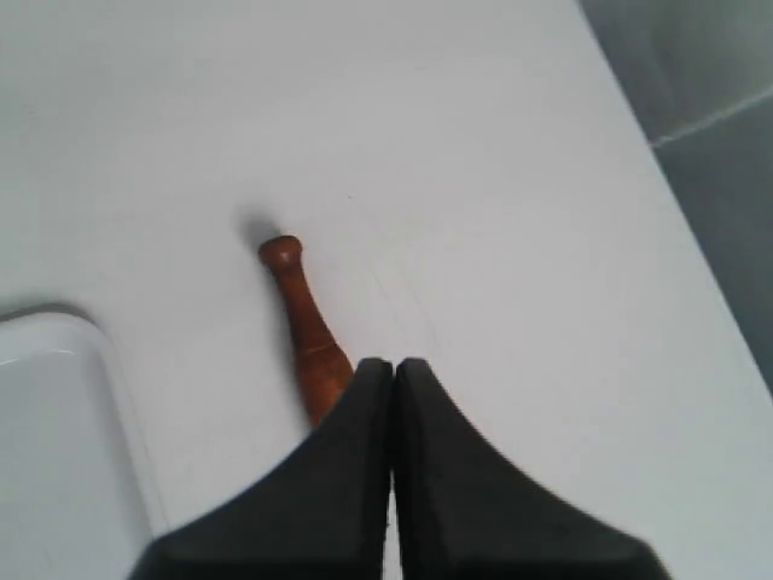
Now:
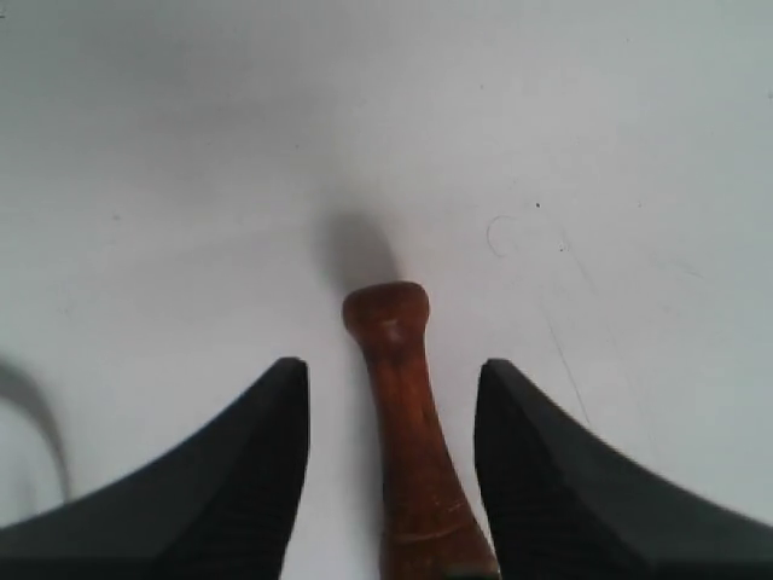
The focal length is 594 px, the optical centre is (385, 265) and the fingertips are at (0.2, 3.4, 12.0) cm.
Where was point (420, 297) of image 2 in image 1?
[296, 242]
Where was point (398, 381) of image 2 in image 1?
[292, 284]
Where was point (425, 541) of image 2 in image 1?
[316, 352]
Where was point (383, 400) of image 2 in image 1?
[285, 293]
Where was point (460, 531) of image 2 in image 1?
[331, 346]
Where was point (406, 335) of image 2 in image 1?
[292, 260]
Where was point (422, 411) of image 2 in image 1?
[305, 295]
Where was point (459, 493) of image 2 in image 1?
[328, 331]
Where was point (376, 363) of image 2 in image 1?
[279, 276]
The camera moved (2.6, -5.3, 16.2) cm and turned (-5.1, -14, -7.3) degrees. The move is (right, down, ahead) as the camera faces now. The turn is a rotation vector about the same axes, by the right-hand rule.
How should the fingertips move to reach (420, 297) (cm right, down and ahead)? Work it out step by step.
In image 1: (296, 242)
Lens distortion: small
Corrected for the turn = (296, 242) rotated by (5.1, 14, 7.3) degrees = (449, 187)
Parallax in y = 187 − 297 = -110 px
Pixels from centre = 187 − 265 = -78 px
Depth = (focal length × move down − pixels from centre × move ahead) / parallax = (594 × (-5.3) − (-78) × 16.2) / (-110) = (-3148.2 − (-1263.6)) / (-110) = -1884.6 / (-110) = 17.1 cm
Right of the camera = (x − centre x) × depth / focal length = (420 − 385) × 17.1 / 594 = 1.0 cm
Down from the camera = (y − centre y) × depth / focal length = (297 − 265) × 17.1 / 594 = 0.9 cm
Offset = (right, down, depth) − fingertips = (1.0, 0.9, 17.1) − (0.2, 3.4, 12.0) = (0.8, -2.5, 5.1) cm
Would closing now pinch that exact spot? no
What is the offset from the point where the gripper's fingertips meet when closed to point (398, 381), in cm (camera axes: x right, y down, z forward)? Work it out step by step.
In image 1: (292, 284)
Lens distortion: small
Corrected for the turn = (292, 284) rotated by (5.1, 14, 7.3) degrees = (439, 228)
Parallax in y = 228 − 381 = -153 px
Pixels from centre = 228 − 265 = -37 px
Depth = (focal length × move down − pixels from centre × move ahead) / parallax = (594 × (-5.3) − (-37) × 16.2) / (-153) = (-3148.2 − (-599.4)) / (-153) = -2548.8 / (-153) = 16.7 cm
Right of the camera = (x − centre x) × depth / focal length = (398 − 385) × 16.7 / 594 = 0.4 cm
Down from the camera = (y − centre y) × depth / focal length = (381 − 265) × 16.7 / 594 = 3.3 cm
Offset = (right, down, depth) − fingertips = (0.4, 3.3, 16.7) − (0.2, 3.4, 12.0) = (0.2, -0.1, 4.7) cm
Would closing now pinch that exact spot? no
